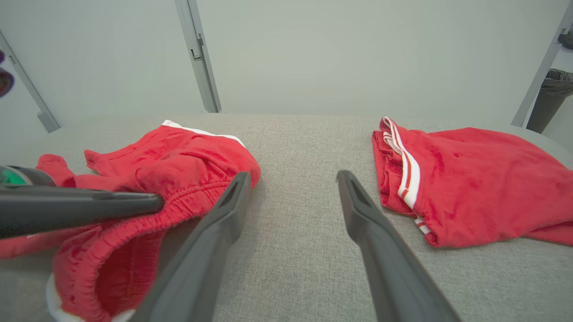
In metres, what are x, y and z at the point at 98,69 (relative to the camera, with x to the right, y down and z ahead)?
(-0.728, -0.352, 0.826)

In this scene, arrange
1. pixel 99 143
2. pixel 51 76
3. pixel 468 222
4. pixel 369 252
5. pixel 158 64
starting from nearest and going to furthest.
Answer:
pixel 369 252
pixel 468 222
pixel 99 143
pixel 158 64
pixel 51 76

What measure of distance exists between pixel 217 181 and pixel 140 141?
0.823ft

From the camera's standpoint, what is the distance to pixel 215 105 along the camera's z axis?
0.812 meters

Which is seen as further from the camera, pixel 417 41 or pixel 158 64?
pixel 158 64

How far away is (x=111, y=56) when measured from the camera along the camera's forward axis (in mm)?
785

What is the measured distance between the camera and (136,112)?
89.5cm

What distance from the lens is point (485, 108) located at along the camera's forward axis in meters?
0.603

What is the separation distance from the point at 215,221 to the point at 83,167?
0.353 metres

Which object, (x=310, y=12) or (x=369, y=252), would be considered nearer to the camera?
(x=369, y=252)

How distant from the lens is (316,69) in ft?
2.162

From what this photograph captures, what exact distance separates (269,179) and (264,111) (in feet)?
1.836

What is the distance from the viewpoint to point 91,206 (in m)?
0.099

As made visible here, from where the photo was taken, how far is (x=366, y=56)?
607 millimetres

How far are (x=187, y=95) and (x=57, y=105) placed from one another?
742 millimetres

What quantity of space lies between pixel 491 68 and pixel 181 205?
769 mm

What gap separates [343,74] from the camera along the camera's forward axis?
64.7 cm

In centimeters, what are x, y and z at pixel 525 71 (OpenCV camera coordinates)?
(61.0, -22.5, 53.3)

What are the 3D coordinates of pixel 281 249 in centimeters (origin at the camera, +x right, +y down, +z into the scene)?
(-0.5, 7.7, 18.8)

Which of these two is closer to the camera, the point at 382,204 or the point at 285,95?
the point at 382,204

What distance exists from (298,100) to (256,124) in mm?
370

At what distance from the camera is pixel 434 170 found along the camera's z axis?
23.5 cm

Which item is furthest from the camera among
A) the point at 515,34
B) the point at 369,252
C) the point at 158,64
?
the point at 158,64
